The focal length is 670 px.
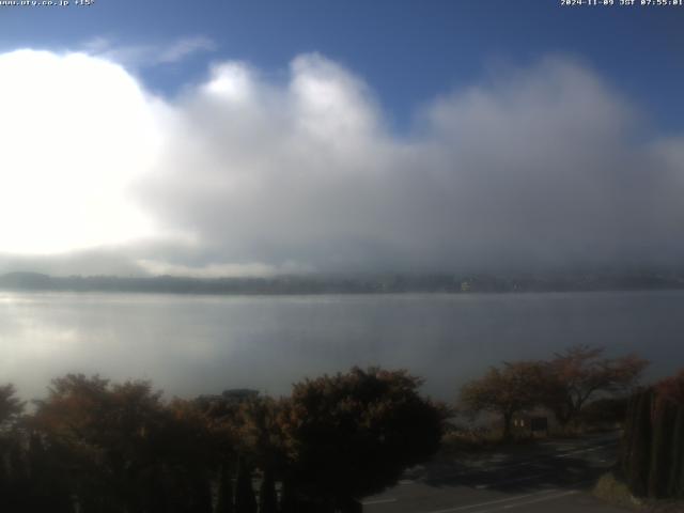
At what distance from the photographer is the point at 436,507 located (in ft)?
56.3

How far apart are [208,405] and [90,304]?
66.8 metres

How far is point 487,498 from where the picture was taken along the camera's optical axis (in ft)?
59.1

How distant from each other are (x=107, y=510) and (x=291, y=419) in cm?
386

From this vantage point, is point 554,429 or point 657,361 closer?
point 554,429

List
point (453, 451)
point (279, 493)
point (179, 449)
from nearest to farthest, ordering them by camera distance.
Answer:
point (179, 449) → point (279, 493) → point (453, 451)

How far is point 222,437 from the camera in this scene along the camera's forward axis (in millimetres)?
13445

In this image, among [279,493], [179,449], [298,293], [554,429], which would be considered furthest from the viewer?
[298,293]

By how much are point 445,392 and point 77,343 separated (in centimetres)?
2716

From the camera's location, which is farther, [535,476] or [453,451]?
[453,451]

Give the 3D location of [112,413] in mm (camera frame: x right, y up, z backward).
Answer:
(-4431, -3026, -12898)

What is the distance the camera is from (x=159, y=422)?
12859 mm

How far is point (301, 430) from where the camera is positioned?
45.5 ft

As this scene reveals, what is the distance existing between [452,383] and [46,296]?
45.8m

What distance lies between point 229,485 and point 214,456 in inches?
36.1

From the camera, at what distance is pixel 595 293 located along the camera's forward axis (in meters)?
76.7

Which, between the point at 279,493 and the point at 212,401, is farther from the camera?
the point at 212,401

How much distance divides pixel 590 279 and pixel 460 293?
1467 centimetres

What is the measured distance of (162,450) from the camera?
506 inches

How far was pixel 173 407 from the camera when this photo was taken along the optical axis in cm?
1368

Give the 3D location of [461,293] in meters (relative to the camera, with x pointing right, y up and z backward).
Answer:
(13.88, -4.30, -77.75)

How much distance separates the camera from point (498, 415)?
32250mm

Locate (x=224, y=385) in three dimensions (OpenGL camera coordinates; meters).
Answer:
(-6.60, -7.26, -37.62)
